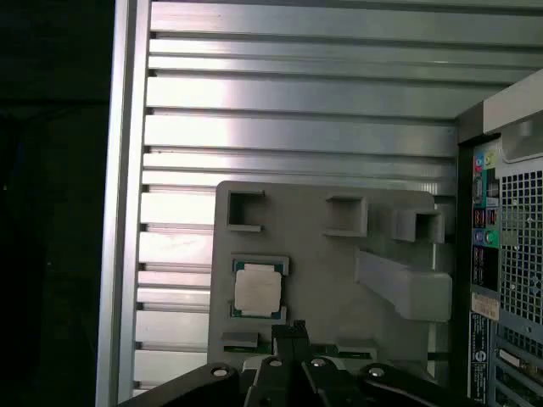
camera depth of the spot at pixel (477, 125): 30 cm
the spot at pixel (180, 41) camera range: 35 cm
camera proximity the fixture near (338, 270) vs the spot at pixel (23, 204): The fixture near (338, 270)
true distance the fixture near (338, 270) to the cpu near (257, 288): 8 cm
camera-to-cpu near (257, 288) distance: 32 cm
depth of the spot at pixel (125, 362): 34 cm
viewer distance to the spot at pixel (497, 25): 35 cm
